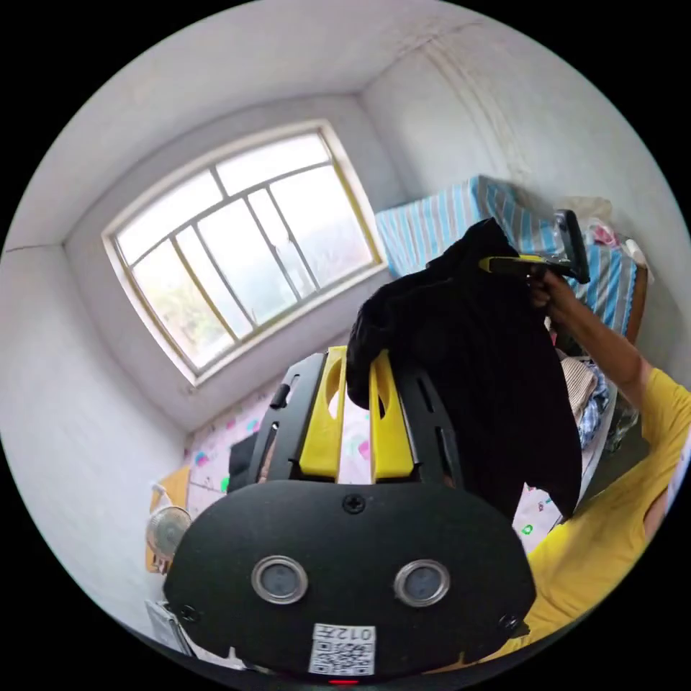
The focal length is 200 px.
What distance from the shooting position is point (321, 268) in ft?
7.073

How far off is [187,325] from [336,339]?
1.652m

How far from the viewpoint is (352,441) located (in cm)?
115.6

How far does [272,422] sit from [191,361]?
93.34 inches

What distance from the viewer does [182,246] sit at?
141.1 centimetres

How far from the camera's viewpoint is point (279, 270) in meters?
1.961

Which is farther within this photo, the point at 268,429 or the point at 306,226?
the point at 306,226

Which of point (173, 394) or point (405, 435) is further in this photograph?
point (173, 394)

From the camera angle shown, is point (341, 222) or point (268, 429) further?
point (341, 222)

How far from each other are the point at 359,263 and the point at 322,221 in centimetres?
68.1

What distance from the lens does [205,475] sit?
1.232m

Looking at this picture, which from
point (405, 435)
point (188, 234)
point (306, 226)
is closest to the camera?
point (405, 435)

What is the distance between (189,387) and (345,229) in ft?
8.075

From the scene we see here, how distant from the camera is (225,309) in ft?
5.987

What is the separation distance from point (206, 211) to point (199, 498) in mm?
2529

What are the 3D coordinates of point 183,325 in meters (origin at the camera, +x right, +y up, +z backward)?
(-1.698, 0.266, -1.657)

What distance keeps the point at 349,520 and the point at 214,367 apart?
2.302 m

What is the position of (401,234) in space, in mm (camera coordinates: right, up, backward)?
(513, 1154, -1762)

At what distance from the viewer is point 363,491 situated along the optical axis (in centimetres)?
5.0

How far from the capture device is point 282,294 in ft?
6.763

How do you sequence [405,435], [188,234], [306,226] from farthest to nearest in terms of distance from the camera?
[306,226] → [188,234] → [405,435]

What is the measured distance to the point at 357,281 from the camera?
2.213 metres

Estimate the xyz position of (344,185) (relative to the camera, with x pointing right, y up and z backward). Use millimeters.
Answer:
(-57, 1946, -1900)
